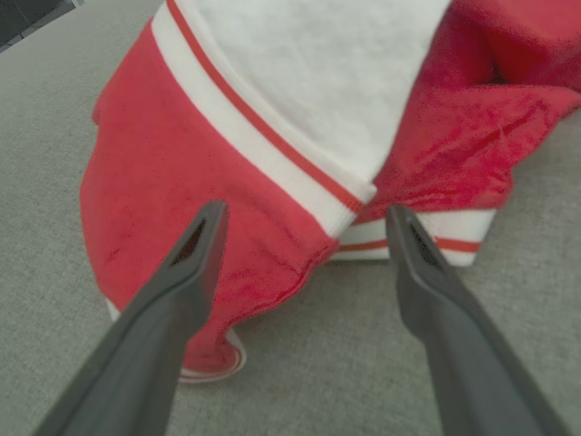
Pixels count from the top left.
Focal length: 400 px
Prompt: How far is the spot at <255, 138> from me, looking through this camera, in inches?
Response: It's 4.5 in away.

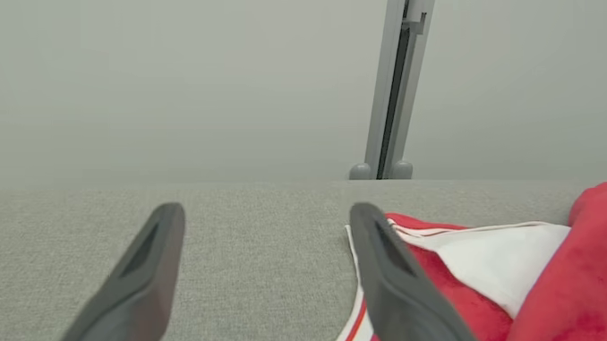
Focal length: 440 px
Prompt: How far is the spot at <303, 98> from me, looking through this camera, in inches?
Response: It's 29.1 in away.

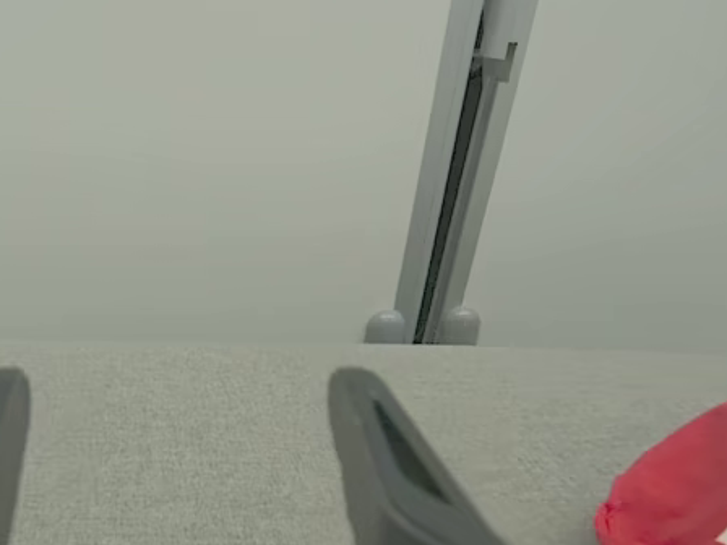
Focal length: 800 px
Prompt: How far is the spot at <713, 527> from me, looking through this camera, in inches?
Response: It's 10.1 in away.

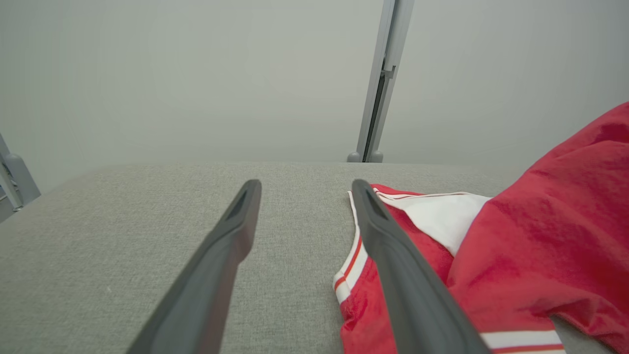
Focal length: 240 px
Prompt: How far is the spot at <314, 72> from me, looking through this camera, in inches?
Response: It's 25.0 in away.

